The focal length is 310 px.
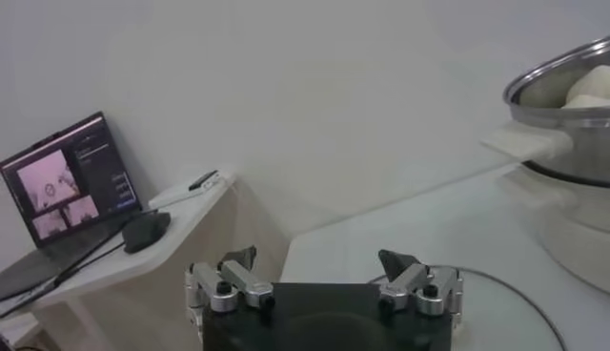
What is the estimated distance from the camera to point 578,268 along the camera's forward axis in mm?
353

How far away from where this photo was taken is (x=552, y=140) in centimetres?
28.7

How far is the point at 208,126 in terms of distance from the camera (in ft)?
2.35

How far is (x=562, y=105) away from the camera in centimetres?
41.8

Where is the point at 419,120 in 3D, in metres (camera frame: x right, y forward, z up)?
(0.234, 0.645, 0.116)

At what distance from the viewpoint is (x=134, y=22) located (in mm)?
666

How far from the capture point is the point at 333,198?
28.59 inches

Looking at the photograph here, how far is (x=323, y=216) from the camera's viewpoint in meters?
0.74

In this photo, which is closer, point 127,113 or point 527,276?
point 527,276

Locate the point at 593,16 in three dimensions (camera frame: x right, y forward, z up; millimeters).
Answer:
(501, 544, 279)

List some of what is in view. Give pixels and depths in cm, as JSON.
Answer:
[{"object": "cover", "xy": [515, 306], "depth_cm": 37.0}]

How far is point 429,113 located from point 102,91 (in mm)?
738

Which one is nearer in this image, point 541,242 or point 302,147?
point 541,242

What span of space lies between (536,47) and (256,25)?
53.2 cm

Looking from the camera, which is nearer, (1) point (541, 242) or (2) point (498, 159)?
(1) point (541, 242)

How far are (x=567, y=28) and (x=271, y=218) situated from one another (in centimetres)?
69.7

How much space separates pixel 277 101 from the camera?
67.5 cm

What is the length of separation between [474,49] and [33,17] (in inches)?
36.93
